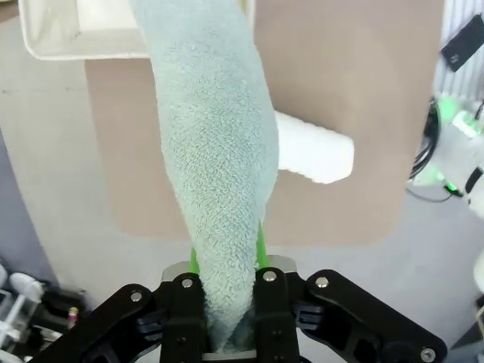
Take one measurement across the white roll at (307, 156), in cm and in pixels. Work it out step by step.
True span: about 7.8 cm
Endpoints: (302, 174), (318, 126)
Apparent span = sqrt((318 - 302)^2 + (174 - 126)^2) = 51 px
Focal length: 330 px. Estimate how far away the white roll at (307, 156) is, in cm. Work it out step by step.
Depth = focal length * true span / apparent span = 330 * 7.8 / 51 = 50.5 cm
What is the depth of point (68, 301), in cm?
234.3
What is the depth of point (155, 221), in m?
0.68
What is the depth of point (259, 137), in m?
0.14
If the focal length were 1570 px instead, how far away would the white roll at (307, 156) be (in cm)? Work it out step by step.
Depth = focal length * true span / apparent span = 1570 * 7.8 / 51 = 240.1 cm
